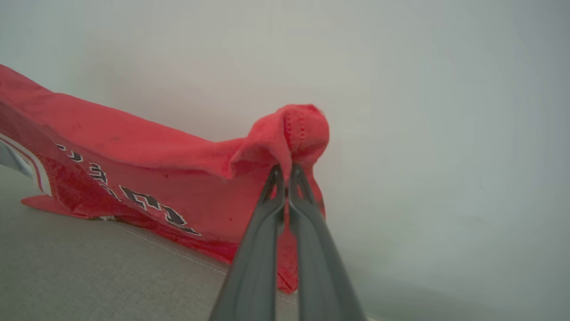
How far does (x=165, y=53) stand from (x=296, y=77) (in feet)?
0.58

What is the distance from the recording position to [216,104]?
0.970 ft

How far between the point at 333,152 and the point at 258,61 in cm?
14.2

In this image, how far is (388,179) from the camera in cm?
27.7

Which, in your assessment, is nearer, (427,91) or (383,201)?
(427,91)

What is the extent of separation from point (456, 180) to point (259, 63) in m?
0.27

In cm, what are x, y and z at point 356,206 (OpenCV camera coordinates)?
(10.3, 6.7, 31.1)

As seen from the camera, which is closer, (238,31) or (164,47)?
(238,31)

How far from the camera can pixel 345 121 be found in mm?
257

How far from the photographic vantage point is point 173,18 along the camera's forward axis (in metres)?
0.26

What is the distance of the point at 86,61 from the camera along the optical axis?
328 mm

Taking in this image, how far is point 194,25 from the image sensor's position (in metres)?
0.25

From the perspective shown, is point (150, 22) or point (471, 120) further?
point (150, 22)

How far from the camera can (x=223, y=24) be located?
0.24m

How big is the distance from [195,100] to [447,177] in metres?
0.34

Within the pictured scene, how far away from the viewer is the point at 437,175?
25.5 cm

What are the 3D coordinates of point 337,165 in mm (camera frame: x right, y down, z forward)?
(71, 9, 288)

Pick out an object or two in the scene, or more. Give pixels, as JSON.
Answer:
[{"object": "shirt", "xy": [134, 147]}]
